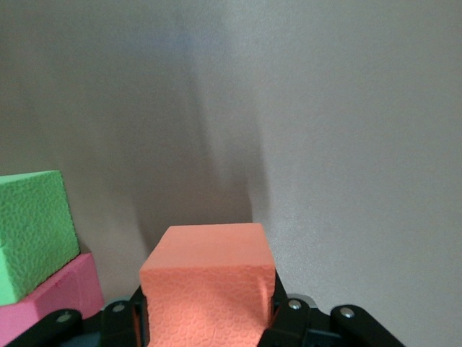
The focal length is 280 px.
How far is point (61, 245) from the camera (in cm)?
17.6
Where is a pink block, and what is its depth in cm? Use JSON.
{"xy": [73, 288], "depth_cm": 16.8}
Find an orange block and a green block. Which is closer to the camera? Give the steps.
Orange block: at (207, 275), depth ≈ 11.8 cm
Green block: at (39, 242), depth ≈ 15.7 cm
Comparison: 11.8 < 15.7
Closer: orange block
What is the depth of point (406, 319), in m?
0.21
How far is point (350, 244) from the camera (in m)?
0.20
